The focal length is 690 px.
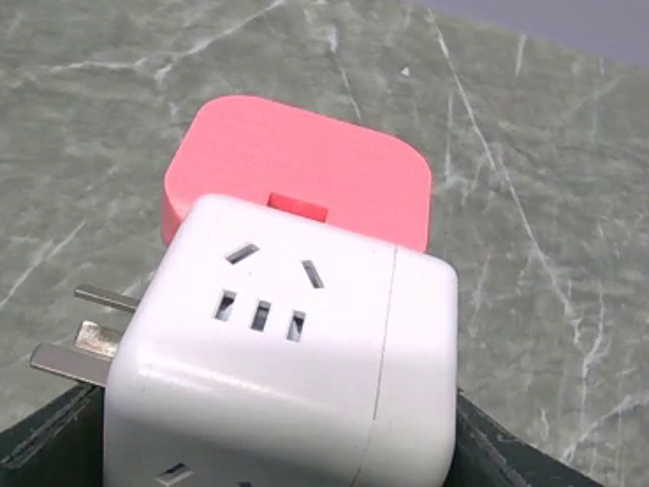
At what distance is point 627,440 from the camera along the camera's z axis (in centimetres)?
40.0

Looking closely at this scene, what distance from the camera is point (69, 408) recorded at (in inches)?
4.61

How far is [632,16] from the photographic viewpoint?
0.634 m

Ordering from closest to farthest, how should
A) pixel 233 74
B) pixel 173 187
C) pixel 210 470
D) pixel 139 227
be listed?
pixel 210 470 → pixel 173 187 → pixel 139 227 → pixel 233 74

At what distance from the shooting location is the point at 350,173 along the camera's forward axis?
0.585 ft

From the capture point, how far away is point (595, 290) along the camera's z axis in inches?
18.39

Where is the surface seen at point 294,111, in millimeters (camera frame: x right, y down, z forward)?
(-8, -36, 192)

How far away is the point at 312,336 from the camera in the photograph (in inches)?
4.50

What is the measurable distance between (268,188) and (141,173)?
0.256 m

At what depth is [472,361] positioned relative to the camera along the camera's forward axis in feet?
1.305

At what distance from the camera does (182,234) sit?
127mm

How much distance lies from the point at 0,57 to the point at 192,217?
354mm

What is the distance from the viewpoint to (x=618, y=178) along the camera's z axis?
551 mm

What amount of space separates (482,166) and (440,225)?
77 mm

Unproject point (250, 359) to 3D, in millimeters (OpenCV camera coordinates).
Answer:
(-12, 18, 108)

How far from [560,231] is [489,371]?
0.469 feet

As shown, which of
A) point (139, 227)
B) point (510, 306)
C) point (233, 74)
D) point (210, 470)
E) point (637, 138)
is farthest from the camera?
point (637, 138)

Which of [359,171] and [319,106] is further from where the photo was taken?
[319,106]

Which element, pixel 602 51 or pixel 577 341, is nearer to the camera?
pixel 577 341

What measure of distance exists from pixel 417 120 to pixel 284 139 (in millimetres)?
346

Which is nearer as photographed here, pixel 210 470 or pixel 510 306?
pixel 210 470

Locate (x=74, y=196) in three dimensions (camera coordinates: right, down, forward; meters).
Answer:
(-0.138, -0.026, 0.379)

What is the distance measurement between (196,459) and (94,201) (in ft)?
0.973
